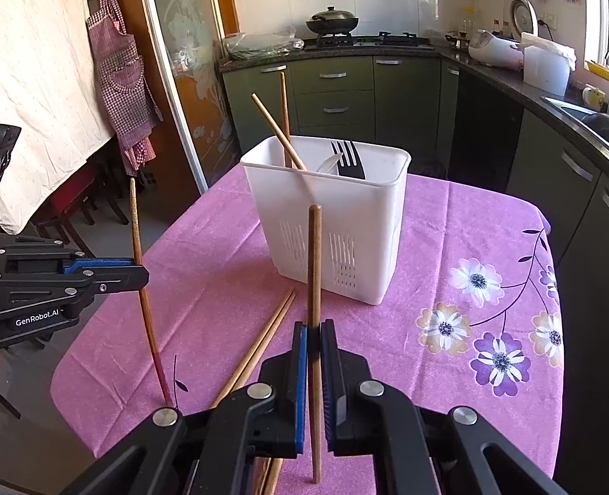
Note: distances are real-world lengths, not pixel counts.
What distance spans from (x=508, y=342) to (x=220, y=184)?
0.54 metres

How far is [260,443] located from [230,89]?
189.8 cm

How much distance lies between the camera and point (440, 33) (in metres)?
1.51

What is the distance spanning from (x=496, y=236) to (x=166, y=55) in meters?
1.32

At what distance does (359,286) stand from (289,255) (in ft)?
0.27

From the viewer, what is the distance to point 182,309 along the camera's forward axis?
0.35 m

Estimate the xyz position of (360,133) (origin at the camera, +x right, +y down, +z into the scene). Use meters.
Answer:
(0.349, -0.716, 1.776)

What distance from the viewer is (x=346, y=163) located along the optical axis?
278 mm

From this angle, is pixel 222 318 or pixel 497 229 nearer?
pixel 222 318

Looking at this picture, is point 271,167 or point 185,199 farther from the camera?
point 185,199

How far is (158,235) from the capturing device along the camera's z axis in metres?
1.70

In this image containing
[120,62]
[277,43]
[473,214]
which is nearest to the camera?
[473,214]

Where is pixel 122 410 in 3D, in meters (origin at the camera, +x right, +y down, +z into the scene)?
(-0.205, 0.179, 0.252)

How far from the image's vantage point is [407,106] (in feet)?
5.22

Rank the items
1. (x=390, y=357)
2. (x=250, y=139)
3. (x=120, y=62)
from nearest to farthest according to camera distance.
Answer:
(x=390, y=357)
(x=120, y=62)
(x=250, y=139)

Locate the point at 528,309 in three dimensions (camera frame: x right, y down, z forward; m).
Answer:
(0.264, 0.071, 0.277)

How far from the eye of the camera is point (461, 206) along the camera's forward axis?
0.42 metres

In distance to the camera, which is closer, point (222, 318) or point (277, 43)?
point (222, 318)

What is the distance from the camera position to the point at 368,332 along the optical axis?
11.71 inches

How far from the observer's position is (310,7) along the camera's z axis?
1609 millimetres

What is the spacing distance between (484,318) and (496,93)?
1.02 metres

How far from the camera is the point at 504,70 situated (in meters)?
0.97

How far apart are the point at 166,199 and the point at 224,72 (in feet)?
2.72
